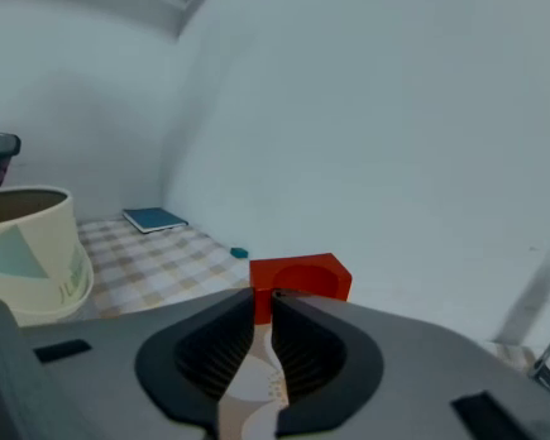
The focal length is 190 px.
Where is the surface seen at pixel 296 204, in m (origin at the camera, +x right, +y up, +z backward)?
(0.046, 0.033, -0.404)

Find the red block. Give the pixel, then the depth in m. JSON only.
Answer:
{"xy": [299, 277], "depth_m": 0.130}

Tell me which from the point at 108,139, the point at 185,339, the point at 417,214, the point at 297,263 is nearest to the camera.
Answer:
the point at 185,339

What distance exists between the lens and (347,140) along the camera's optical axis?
0.326 m

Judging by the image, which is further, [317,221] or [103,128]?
[103,128]

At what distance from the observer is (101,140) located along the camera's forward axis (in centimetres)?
45.4

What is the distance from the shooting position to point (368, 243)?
0.343m

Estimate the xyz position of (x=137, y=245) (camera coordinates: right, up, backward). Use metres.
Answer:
(-0.349, -0.075, -0.422)

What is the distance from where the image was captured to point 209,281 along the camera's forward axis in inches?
14.53

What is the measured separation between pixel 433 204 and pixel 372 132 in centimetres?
16.3

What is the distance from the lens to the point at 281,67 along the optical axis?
351 mm

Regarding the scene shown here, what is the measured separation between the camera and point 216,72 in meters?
0.444

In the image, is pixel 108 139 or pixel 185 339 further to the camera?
pixel 108 139

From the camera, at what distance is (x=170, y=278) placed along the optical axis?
1.141 ft

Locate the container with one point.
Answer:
[9, 252]

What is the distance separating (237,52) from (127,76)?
16.44 inches

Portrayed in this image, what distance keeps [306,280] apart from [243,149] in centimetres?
39.6

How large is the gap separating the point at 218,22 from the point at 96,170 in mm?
634

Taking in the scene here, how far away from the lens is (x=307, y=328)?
8.1 cm
